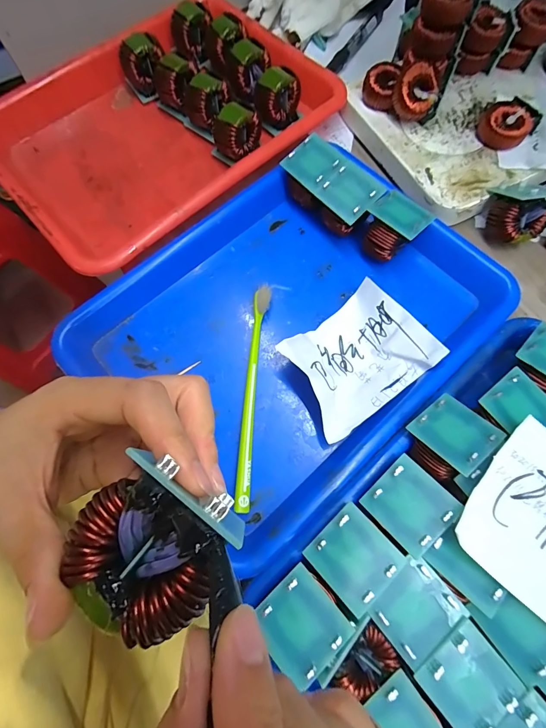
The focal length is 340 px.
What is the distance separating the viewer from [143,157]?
1.279 feet

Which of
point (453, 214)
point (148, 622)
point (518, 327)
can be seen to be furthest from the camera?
point (453, 214)

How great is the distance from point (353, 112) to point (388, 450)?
1.181 ft

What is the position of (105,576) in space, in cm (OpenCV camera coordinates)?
(-5.0, 6.3, 10.2)

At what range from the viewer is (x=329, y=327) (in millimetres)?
308

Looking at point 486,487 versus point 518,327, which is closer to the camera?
point 486,487

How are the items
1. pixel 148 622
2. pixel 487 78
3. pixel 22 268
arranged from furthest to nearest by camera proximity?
pixel 22 268 → pixel 487 78 → pixel 148 622

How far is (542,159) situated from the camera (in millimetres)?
320

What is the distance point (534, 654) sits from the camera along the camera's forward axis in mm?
195

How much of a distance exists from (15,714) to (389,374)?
288 millimetres

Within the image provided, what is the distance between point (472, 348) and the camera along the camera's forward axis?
27.6cm

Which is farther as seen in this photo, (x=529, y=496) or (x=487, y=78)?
(x=487, y=78)

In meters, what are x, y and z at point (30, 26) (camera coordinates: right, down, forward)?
(-0.289, -0.404, 0.409)

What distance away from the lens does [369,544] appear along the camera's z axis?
8.32 inches

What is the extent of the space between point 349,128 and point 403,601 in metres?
0.449

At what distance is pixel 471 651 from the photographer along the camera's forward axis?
19.3 centimetres

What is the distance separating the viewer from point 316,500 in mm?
242

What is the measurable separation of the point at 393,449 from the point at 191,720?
8.10 inches

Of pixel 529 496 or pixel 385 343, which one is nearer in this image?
pixel 529 496

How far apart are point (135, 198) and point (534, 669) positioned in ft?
1.605

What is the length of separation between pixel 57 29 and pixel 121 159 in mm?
206

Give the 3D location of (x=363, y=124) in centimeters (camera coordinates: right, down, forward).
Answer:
(9.8, -25.9, 37.1)

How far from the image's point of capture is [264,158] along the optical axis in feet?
1.117
